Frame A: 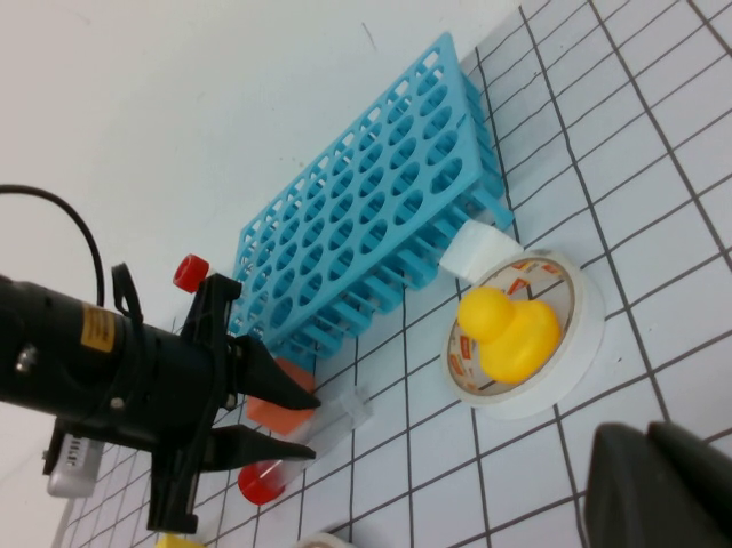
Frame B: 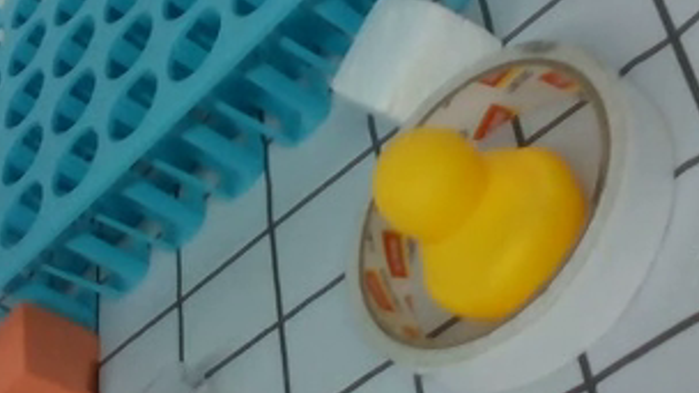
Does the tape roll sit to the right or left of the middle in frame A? Right.
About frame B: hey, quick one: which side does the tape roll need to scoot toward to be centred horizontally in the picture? Left.
